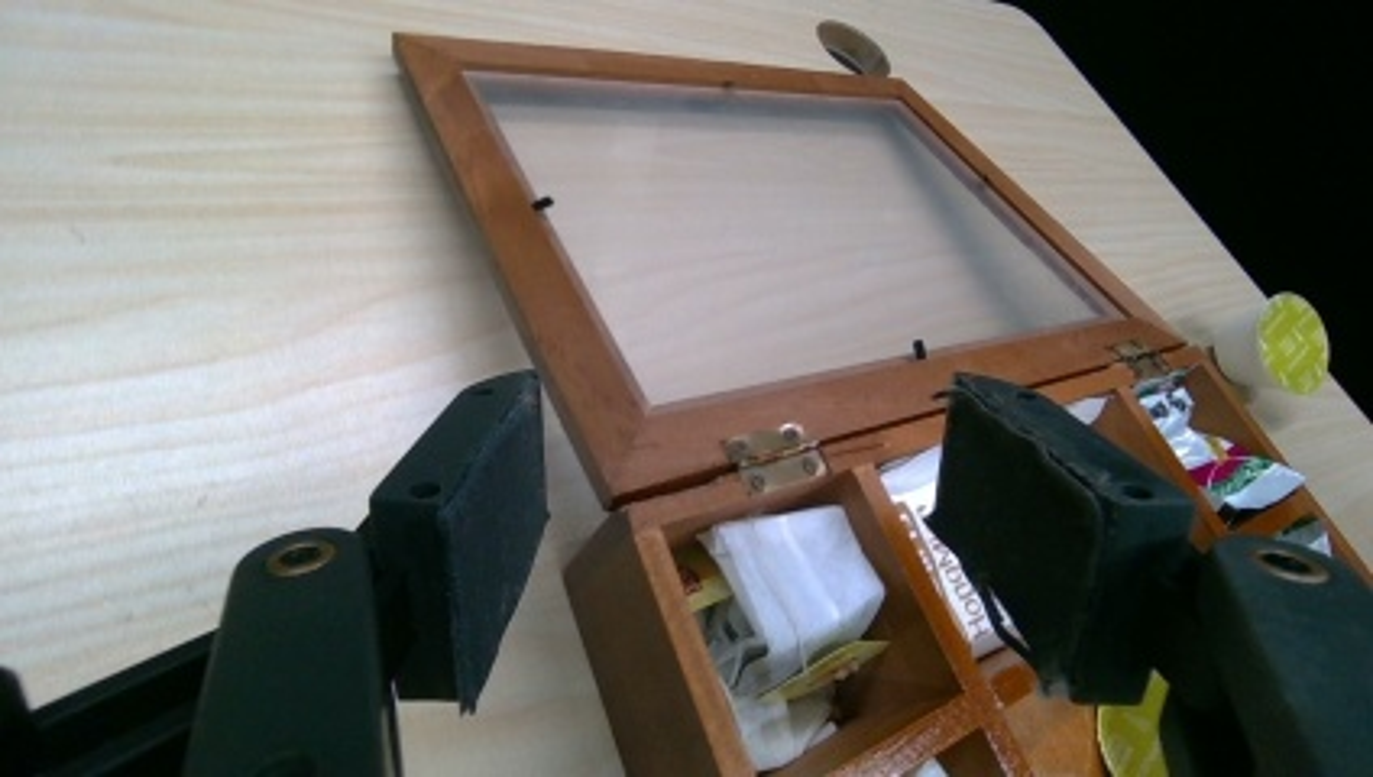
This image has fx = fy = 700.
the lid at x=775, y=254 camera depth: 28 cm
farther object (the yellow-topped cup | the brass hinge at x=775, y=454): the yellow-topped cup
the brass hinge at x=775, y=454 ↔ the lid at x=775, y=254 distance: 14 cm
